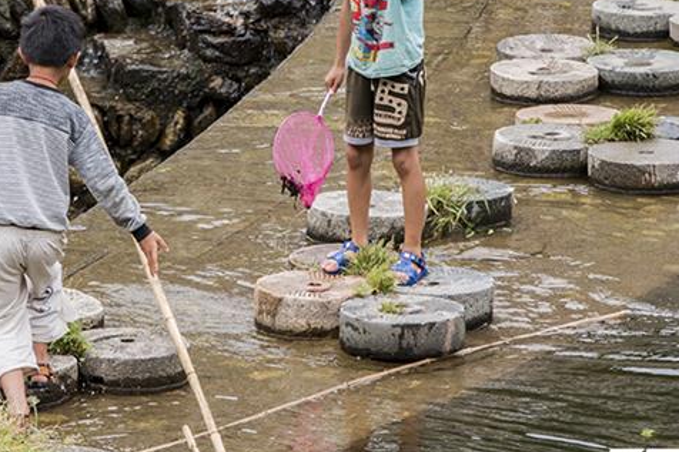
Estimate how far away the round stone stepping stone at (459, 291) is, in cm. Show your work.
Endpoints: (428, 268), (493, 312)
Physical size ≈ 28.7 cm
Apparent size = √((493 − 428)² + (312 − 268)²) = 78 px
Focal length ≈ 3530 px
Depth = focal length × physical size ÷ apparent size = 3530 × 28.7 ÷ 78 = 1298.9 cm
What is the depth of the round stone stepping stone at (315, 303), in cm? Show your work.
Endpoints: (254, 285), (357, 294)
Physical size ≈ 37.8 cm
Apparent size = √((357 − 254)² + (294 − 285)²) = 103 px
Depth = focal length × physical size ÷ apparent size = 3530 × 37.8 ÷ 103 = 1295.5 cm
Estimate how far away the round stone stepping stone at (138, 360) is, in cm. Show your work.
Endpoints: (79, 364), (182, 364)
Physical size ≈ 35.1 cm
Apparent size = 182 − 79 = 103 px
Depth = focal length × physical size ÷ apparent size = 3530 × 35.1 ÷ 103 = 1202.9 cm
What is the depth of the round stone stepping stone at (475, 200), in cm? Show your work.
Endpoints: (428, 193), (514, 207)
Physical size ≈ 37.0 cm
Apparent size = √((514 − 428)² + (207 − 193)²) = 87 px
Depth = focal length × physical size ÷ apparent size = 3530 × 37.0 ÷ 87 = 1501.3 cm
